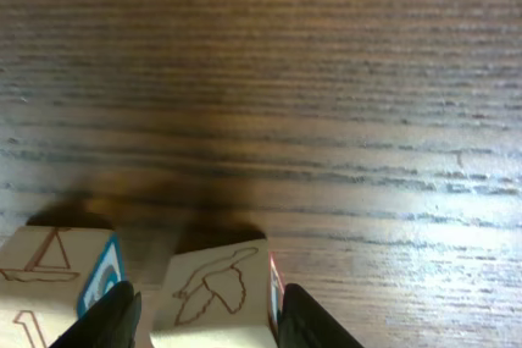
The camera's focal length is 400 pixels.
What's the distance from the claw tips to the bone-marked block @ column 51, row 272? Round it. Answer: Approximately 4 centimetres.
